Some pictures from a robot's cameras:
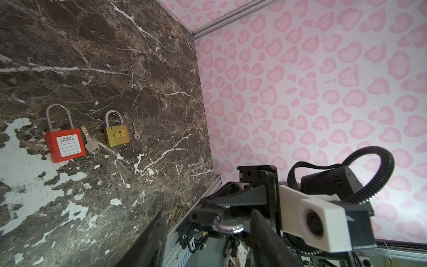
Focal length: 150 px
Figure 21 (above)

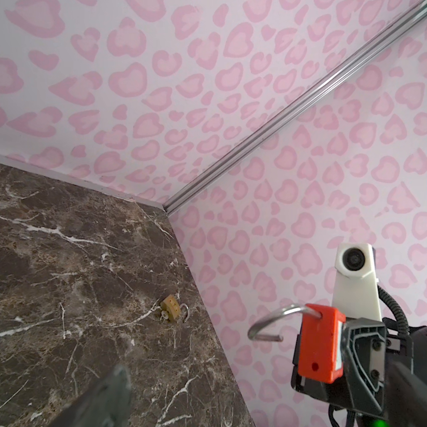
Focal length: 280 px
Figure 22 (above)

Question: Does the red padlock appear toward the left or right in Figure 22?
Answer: right

